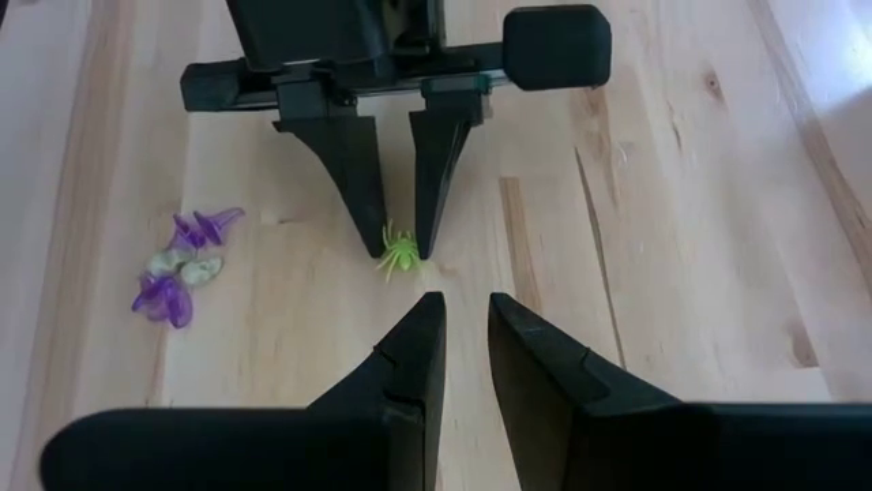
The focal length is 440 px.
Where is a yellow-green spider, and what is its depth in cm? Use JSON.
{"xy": [397, 253], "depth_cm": 22.7}
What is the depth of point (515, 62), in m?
0.16
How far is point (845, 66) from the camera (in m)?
0.24
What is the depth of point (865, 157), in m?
0.23
